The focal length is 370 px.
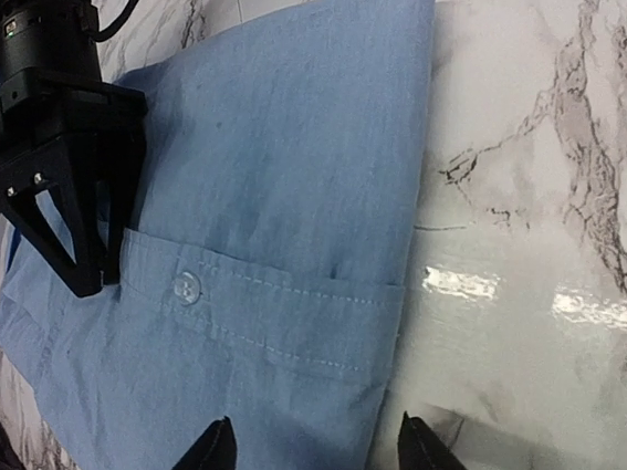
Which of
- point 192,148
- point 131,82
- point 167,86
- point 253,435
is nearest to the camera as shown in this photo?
point 253,435

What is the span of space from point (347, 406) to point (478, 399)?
0.129ft

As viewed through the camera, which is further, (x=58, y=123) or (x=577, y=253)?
(x=58, y=123)

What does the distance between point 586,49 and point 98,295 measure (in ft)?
0.83

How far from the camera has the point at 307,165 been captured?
121 millimetres

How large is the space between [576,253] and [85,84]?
0.20 meters

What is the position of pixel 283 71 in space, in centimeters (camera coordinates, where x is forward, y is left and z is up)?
(13.8, 1.2, 6.5)

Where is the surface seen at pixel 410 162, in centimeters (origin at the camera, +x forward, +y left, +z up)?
(10.6, -2.9, 2.1)

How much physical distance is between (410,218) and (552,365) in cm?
6.0

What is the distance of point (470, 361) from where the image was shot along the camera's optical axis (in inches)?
3.93

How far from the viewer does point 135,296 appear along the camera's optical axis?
0.16 meters

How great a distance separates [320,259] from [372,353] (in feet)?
0.10

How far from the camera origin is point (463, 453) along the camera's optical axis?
9.4 cm

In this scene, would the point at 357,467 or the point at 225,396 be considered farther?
the point at 225,396

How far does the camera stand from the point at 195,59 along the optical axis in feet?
0.57

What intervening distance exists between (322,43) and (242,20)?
9.0 cm

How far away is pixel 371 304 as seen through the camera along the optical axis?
101mm

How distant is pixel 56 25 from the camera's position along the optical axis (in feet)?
0.42

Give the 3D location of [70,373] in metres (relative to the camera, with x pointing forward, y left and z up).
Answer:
(0.179, 0.145, -0.081)

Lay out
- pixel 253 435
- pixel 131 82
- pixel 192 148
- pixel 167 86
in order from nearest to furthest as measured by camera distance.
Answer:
pixel 253 435, pixel 192 148, pixel 167 86, pixel 131 82

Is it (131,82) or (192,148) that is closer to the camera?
(192,148)

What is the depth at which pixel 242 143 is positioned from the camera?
14.0 cm

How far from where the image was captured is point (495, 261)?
0.10 m
